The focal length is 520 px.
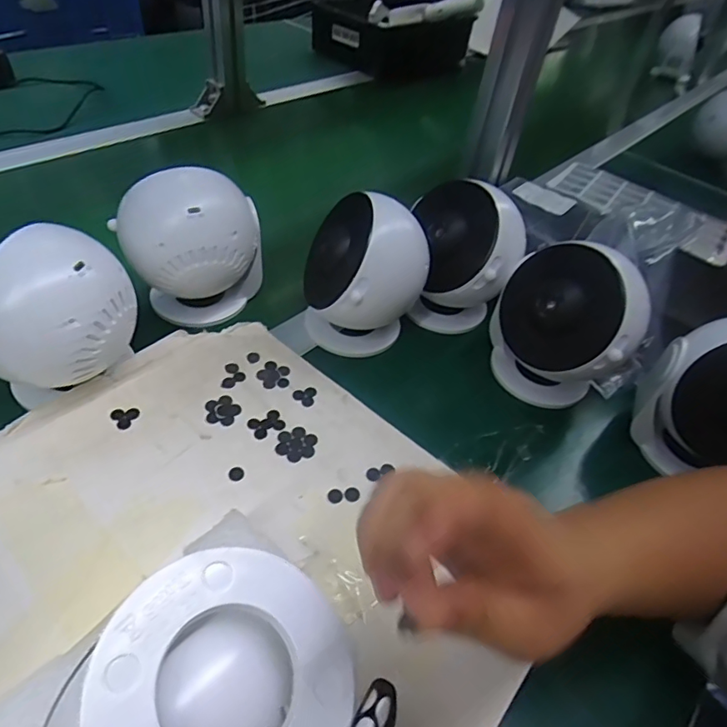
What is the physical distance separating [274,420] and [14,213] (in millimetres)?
1014

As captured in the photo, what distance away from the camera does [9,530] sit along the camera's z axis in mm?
314

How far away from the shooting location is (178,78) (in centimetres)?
102.1

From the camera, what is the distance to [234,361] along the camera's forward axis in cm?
42.9

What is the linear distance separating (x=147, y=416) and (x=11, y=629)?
0.15m

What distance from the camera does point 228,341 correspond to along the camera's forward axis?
17.34 inches

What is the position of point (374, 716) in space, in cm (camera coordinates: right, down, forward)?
(0.4, 11.4, 16.9)

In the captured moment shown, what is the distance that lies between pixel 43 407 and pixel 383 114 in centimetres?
128.0

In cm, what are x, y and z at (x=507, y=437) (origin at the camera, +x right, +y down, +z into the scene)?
(11.3, 5.8, 40.9)

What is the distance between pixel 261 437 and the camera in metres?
0.38

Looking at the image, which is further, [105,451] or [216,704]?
[105,451]

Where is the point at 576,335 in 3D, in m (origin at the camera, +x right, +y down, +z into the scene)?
(0.156, -0.020, 0.382)

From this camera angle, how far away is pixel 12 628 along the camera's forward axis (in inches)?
11.01

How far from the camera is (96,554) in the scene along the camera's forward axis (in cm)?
31.1

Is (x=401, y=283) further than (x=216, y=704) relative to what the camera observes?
Yes

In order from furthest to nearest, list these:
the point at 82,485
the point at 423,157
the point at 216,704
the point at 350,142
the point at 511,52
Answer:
the point at 350,142, the point at 423,157, the point at 511,52, the point at 82,485, the point at 216,704

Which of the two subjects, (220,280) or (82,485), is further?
(220,280)

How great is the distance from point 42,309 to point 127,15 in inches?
41.33

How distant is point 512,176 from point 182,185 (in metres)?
0.36

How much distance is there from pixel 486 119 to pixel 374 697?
0.51 metres

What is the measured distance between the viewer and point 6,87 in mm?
781

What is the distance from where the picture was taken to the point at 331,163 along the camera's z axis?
173.0 centimetres

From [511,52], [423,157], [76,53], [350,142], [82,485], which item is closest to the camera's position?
[82,485]
